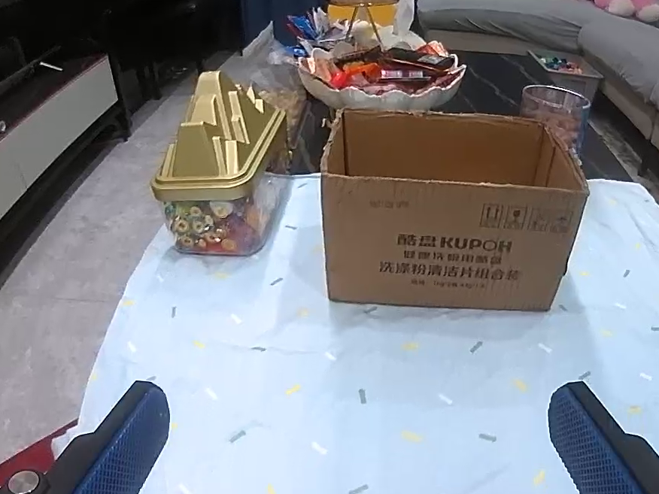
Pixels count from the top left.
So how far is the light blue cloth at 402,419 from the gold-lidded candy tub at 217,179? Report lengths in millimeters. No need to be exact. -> roughly 306 mm
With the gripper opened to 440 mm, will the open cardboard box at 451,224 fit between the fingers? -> yes
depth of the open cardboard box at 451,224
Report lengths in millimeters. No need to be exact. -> roughly 394 mm
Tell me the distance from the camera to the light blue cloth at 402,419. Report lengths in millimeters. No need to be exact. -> roughly 372 mm
